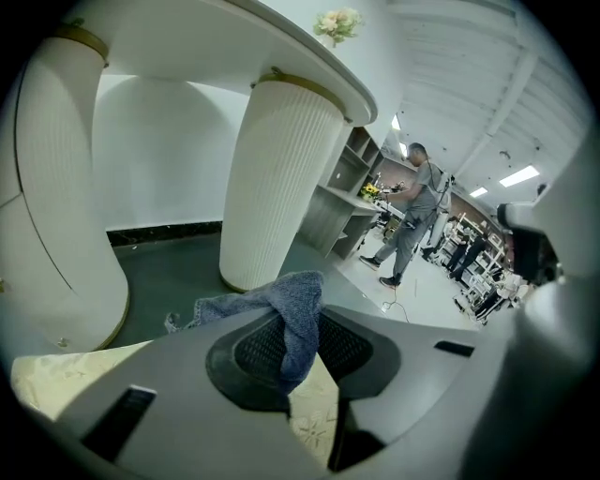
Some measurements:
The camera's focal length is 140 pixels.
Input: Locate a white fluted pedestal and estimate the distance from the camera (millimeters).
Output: 280,178, 334 mm
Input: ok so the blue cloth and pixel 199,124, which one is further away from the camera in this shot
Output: Pixel 199,124
